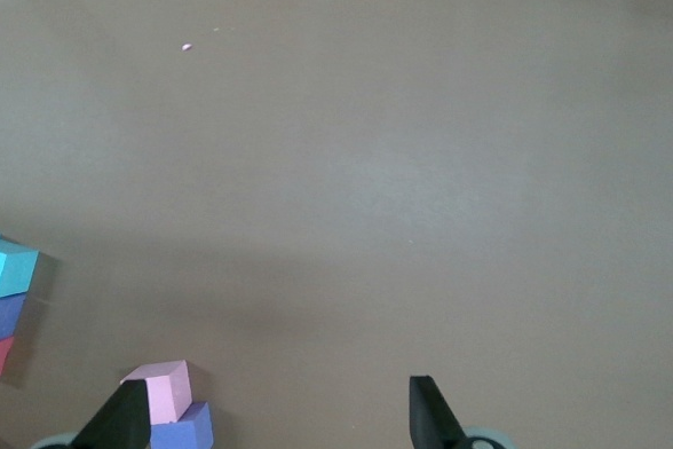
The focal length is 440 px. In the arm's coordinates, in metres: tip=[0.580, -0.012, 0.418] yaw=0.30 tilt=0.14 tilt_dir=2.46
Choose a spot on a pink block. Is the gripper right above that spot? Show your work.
Pink block: at (167, 379)
Where the gripper would land: (324, 267)
Offset right in the picture ≈ -0.191 m
Offset up in the picture ≈ -0.129 m
Picture right, in the arm's axes = (cos(yaw), sin(yaw)) = (cos(0.30), sin(0.30)) = (0.955, 0.296)
Picture up, in the arm's axes = (-sin(yaw), cos(yaw)) = (-0.296, 0.955)
Move = offset right × picture right + offset up × picture up = -0.191 × (0.955, 0.296) + (-0.129) × (-0.296, 0.955) = (-0.144, -0.180) m
Target = tip + move = (0.580, -0.012) + (-0.144, -0.180) = (0.436, -0.192) m
Length of the move = √((-0.144)² + (-0.180)²) = 0.231 m
Lined up (within 0.02 m)? 0.231 ≥ 0.02, so no
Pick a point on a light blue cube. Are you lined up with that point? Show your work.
Light blue cube: at (183, 442)
Where the gripper would land: (324, 267)
Offset right in the picture ≈ -0.171 m
Offset up in the picture ≈ -0.206 m
Picture right, in the arm's axes = (cos(yaw), sin(yaw)) = (cos(0.30), sin(0.30)) = (0.955, 0.296)
Picture up, in the arm's axes = (-sin(yaw), cos(yaw)) = (-0.296, 0.955)
Move = offset right × picture right + offset up × picture up = -0.171 × (0.955, 0.296) + (-0.206) × (-0.296, 0.955) = (-0.102, -0.247) m
Target = tip + move = (0.580, -0.012) + (-0.102, -0.247) = (0.478, -0.259) m
Length of the move = √((-0.102)² + (-0.247)²) = 0.267 m
Lined up (within 0.02 m)? 0.267 ≥ 0.02, so no
